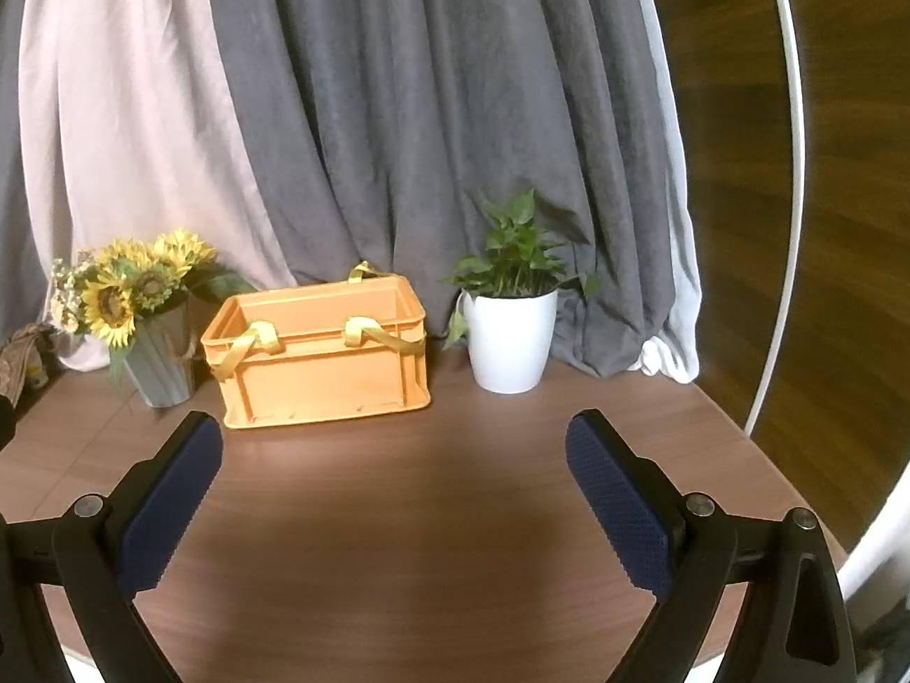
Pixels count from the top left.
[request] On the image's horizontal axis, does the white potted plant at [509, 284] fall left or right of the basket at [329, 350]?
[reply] right
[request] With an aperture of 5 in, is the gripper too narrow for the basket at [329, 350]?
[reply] yes
